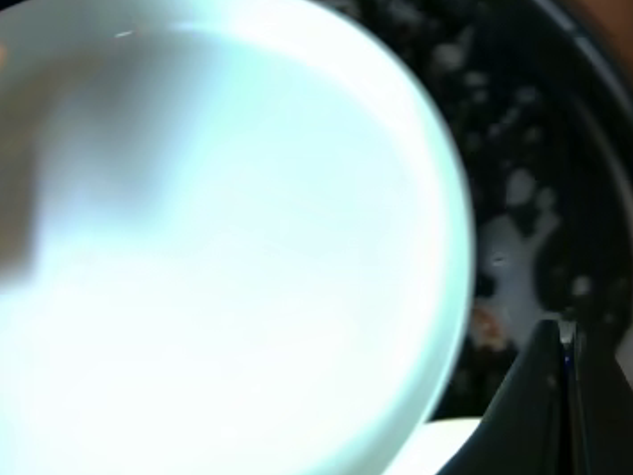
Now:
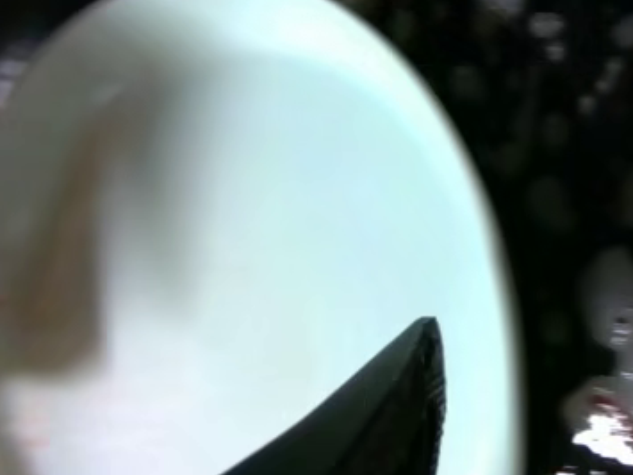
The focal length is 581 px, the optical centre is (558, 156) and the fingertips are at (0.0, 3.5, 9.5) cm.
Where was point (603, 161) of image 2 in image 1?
[498, 162]
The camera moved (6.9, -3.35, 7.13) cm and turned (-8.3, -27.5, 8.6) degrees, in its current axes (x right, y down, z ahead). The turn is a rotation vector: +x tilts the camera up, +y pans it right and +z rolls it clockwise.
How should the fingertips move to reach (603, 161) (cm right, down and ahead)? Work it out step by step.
Match in image 1: (498, 162)
Lens distortion: small
Without the rotation = (498, 162) rotated by (8.3, 27.5, -8.6) degrees = (783, 61)
Disparity in x = 783 - 603 = 180 px
Pixels from centre = 783 - 558 = 225 px
Depth = (focal length * move right - pixels from centre * move ahead) / disparity = (581 * 6.9 - 225 * 7.13) / 180 = (4008.9 - 1604.25) / 180 = 2404.65 / 180 = 13.4 cm
Right of the camera = (x - centre x) * depth / focal length = (603 - 558) * 13.4 / 581 = 1.0 cm
Down from the camera = (y - centre y) * depth / focal length = (161 - 156) * 13.4 / 581 = 0.1 cm
Offset = (right, down, depth) - fingertips = (1.0, 0.1, 13.4) - (0.0, 3.5, 9.5) = (1.0, -3.4, 3.9) cm
If I closed now, would that point be between the fingertips? no
